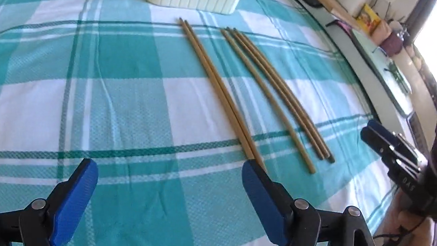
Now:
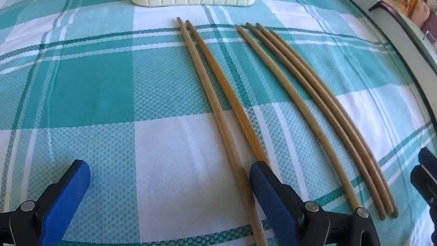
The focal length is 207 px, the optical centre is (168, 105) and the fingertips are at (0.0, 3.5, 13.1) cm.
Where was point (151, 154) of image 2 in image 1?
[176, 97]
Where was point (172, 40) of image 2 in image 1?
[178, 32]
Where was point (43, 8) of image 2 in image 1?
out of view
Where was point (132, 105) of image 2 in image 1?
[160, 69]
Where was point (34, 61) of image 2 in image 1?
[75, 32]
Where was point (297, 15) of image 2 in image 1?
[263, 24]
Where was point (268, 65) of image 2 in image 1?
[240, 56]
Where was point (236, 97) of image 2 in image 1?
[221, 71]
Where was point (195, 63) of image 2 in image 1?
[195, 49]
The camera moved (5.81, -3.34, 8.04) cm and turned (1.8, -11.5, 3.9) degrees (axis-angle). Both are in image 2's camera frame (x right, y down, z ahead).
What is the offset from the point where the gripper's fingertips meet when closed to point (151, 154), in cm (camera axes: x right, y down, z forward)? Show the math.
Same point in image 1: (176, 97)
Lens distortion: small
Without the rotation = (176, 97) rotated by (-1.8, 11.5, -3.9) degrees = (218, 101)
Disparity in x = 218 - 151 = 67 px
Pixels from centre = 218 - 168 = 50 px
Depth = (focal length * move right - pixels from centre * move ahead) / disparity = (207 * 5.81 - 50 * 8.04) / 67 = (1202.67 - 402) / 67 = 800.67 / 67 = 12.0 cm
Right of the camera = (x - centre x) * depth / focal length = (151 - 168) * 12.0 / 207 = -1.0 cm
Down from the camera = (y - centre y) * depth / focal length = (154 - 105) * 12.0 / 207 = 2.8 cm
Offset = (right, down, depth) - fingertips = (-1.0, 2.8, 12.0) - (0.0, 3.5, 13.1) = (-1.0, -0.7, -1.1) cm
Would closing now pinch that exact spot? yes
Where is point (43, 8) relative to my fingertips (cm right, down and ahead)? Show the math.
Same point in image 1: out of view, so can't triangulate
Estimated depth: about 23.2 cm
Right of the camera: about -17.8 cm
Down from the camera: about -13.9 cm
Offset = (right, down, depth) - fingertips = (-17.8, -13.9, 23.2) - (0.0, 3.5, 13.1) = (-17.8, -17.4, 10.1) cm
Would closing now pinch that exact spot? no
